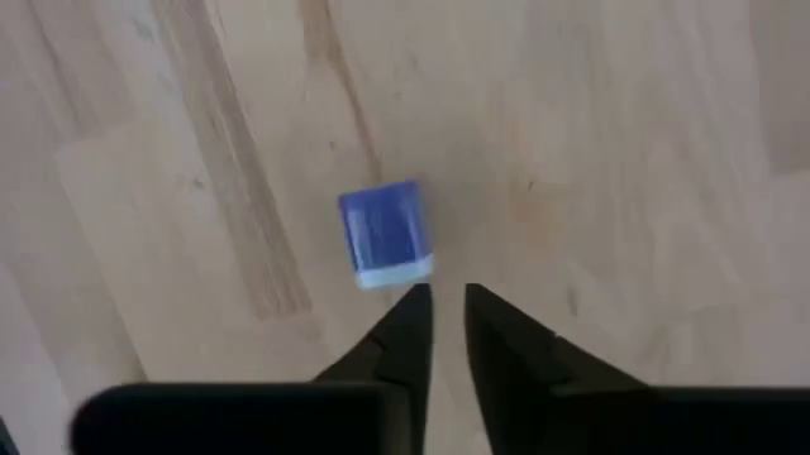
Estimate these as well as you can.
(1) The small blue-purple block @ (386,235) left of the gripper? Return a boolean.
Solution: true
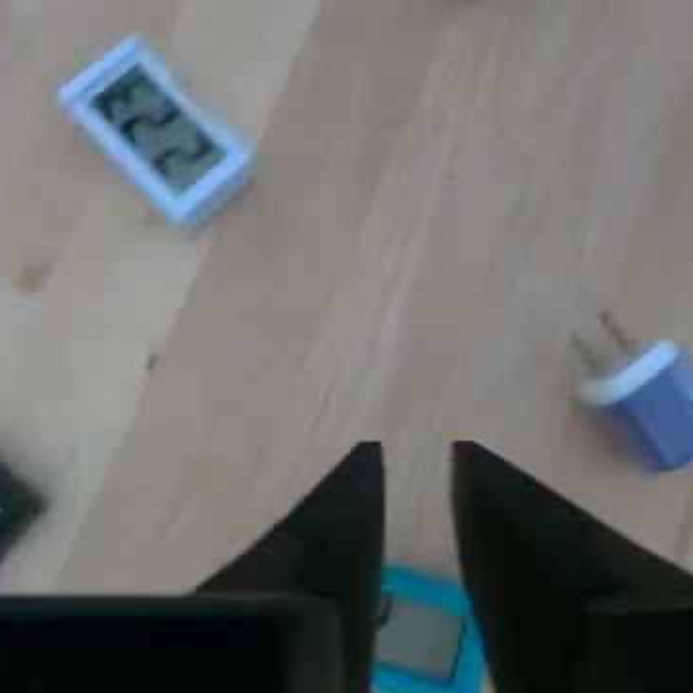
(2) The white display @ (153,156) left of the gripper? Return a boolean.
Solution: true
